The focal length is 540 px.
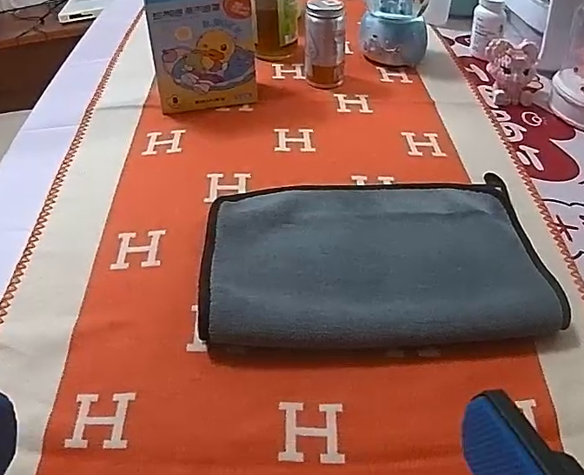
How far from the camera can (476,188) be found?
1.722 ft

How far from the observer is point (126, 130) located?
0.624 metres

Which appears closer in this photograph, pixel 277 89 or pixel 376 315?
pixel 376 315

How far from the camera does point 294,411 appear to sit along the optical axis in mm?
364

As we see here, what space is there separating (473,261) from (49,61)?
2.046 metres

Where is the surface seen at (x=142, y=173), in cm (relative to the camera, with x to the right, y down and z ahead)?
(-16.1, -7.0, 56.0)

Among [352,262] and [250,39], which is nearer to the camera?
[352,262]

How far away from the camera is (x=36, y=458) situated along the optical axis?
0.323 metres

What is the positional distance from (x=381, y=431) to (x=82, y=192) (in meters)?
0.388

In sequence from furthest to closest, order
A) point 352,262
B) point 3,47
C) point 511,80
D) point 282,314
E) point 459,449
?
1. point 3,47
2. point 511,80
3. point 352,262
4. point 282,314
5. point 459,449

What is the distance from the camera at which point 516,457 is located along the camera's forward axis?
0.085 meters

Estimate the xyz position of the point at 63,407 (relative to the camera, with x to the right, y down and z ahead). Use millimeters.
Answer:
(-167, 127, 356)

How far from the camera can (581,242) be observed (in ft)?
1.610

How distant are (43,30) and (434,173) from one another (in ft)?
6.387

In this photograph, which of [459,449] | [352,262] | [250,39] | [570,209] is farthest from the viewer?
[250,39]

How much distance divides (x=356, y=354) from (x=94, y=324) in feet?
0.697

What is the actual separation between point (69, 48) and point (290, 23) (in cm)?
157.8

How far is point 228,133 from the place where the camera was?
615 mm

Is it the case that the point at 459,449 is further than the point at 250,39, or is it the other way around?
the point at 250,39

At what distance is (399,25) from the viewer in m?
0.701

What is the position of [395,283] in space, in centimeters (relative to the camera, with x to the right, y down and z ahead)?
(8.5, 3.7, 43.1)

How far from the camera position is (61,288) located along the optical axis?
0.442 meters

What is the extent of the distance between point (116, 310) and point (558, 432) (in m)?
0.365
